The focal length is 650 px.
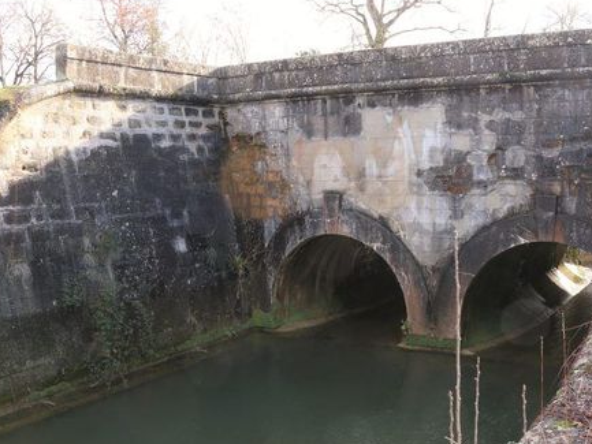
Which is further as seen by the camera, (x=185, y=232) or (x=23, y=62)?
(x=23, y=62)

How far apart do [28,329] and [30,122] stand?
7.55ft

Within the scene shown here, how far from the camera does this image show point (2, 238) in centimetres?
712

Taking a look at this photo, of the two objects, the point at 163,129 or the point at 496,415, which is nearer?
the point at 496,415

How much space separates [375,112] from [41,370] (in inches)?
196

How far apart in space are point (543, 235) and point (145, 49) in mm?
17626

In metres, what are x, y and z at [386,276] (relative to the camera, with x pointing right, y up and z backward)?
(1.71, -1.03, -12.13)

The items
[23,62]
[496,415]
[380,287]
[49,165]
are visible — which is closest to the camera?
[496,415]

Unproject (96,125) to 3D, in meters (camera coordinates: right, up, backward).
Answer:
(-2.45, 1.20, -8.19)

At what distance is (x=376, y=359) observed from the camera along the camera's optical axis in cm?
845

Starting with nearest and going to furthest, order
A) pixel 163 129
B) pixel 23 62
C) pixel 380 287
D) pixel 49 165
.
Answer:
pixel 49 165, pixel 163 129, pixel 380 287, pixel 23 62

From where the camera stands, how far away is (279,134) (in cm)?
924

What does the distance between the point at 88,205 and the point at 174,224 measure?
137 cm

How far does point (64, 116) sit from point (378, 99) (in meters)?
3.81

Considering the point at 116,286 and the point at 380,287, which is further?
the point at 380,287

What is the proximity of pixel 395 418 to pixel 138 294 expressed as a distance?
3654 mm

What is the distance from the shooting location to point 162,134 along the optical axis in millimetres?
9040

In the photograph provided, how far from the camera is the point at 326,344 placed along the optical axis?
9.23 meters

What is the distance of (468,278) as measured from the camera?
7.82 metres

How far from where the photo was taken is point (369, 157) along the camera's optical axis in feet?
27.8

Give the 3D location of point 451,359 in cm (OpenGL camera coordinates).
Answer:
(197, -175, -806)

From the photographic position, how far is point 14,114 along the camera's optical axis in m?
7.29

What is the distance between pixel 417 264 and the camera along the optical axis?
8221 millimetres
